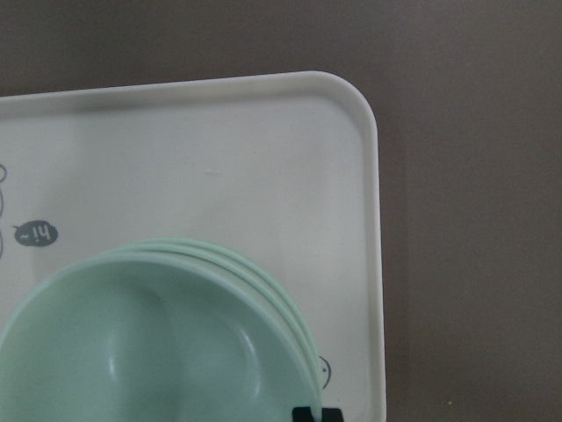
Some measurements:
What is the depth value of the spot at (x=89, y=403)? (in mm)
199
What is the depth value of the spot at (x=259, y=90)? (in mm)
222
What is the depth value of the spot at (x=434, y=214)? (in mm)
223
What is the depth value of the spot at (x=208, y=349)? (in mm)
212
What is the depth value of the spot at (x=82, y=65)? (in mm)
233
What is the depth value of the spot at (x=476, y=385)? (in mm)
230
